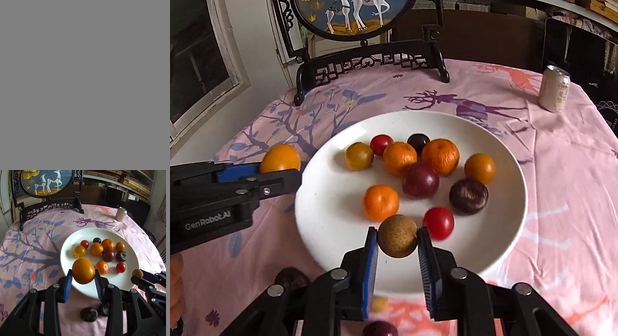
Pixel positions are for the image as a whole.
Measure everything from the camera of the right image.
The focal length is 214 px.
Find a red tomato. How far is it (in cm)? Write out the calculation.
Pixel: (438, 222)
Endpoints: (431, 208), (448, 236)
Size in the image = sqrt((448 - 431)^2 + (236 - 208)^2) = 33 px
True size: about 3.1 cm
Depth = focal length * true size / size in the image = 214 * 3.1 / 33 = 20.1 cm
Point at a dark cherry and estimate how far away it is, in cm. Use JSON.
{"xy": [380, 335], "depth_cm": 13.4}
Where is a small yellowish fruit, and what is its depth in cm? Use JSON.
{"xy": [380, 304], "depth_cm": 15.5}
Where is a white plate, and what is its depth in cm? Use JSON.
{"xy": [500, 147], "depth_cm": 24.5}
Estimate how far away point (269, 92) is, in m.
1.162
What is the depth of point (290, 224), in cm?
23.6
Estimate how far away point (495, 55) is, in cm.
90.2
